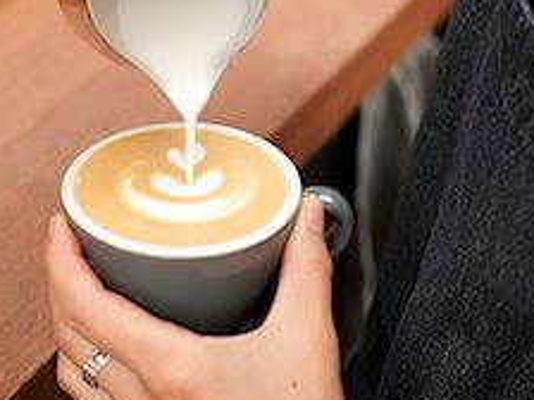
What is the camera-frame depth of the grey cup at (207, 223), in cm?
71.3
